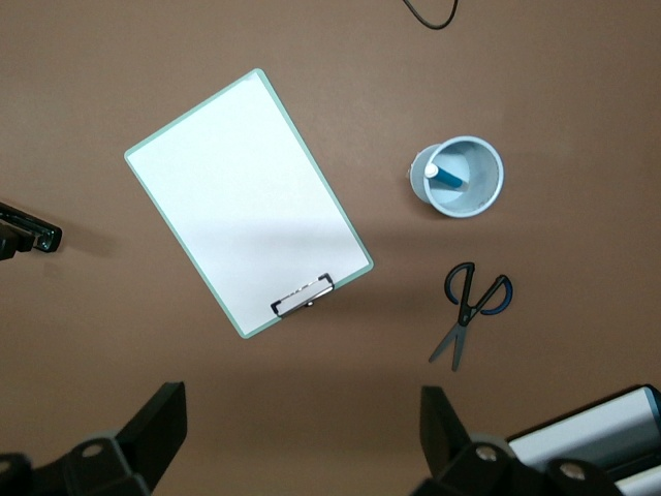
Pixel x=131, y=112 is how far from the camera (cm)?
53.2
Check whether the camera can see a blue marker. (yes/no)
Yes.
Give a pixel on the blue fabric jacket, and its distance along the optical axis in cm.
No blue fabric jacket visible.
